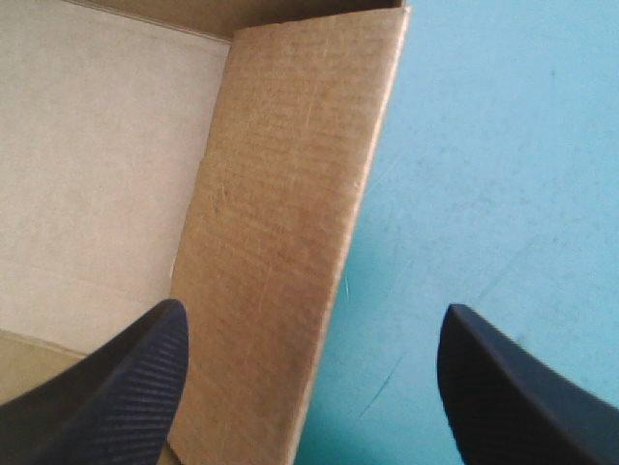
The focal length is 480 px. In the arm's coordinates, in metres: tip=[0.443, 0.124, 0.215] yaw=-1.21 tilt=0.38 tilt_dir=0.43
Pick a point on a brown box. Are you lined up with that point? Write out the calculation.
Brown box: pixel (112, 82)
Going straight down, the gripper lands at: (314, 327)
Offset right in the image ≈ -0.106 m
Offset up in the image ≈ 0.098 m
Image right, in the arm's axes = (cos(yaw), sin(yaw)) = (cos(-1.21), sin(-1.21)) = (0.353, -0.936)
Image up, in the arm's axes = (-sin(yaw), cos(yaw)) = (0.936, 0.353)
Move = offset right · image right + offset up · image up = -0.106 · (0.353, -0.936) + 0.098 · (0.936, 0.353) = (0.054, 0.134) m
Goal = tip + move = (0.443, 0.124) + (0.054, 0.134) = (0.497, 0.258) m
Length of the move = √(0.054² + 0.134²) = 0.144 m
Lined up (within 0.02 m)? 0.144 ≥ 0.02, so no
